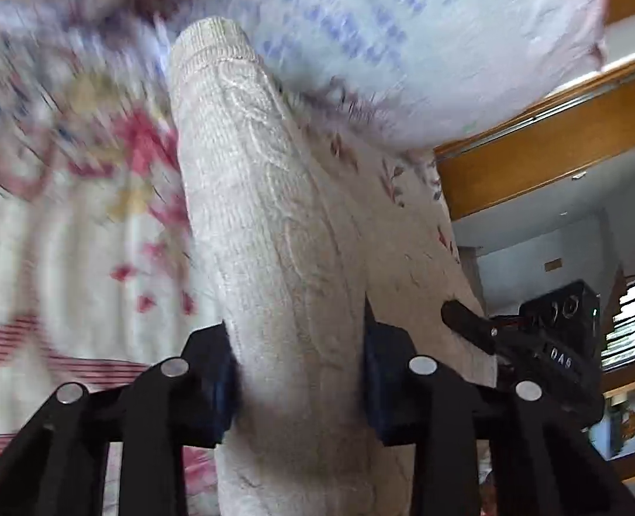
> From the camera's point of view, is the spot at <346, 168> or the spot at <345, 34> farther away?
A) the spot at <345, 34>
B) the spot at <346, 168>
B)
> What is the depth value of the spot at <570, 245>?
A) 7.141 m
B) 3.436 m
B)
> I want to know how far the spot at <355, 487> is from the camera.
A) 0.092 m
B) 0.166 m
A)
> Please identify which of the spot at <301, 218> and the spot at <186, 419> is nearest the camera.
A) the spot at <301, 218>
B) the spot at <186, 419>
B)
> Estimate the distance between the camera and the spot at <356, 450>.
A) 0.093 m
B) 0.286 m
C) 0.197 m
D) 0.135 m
A)
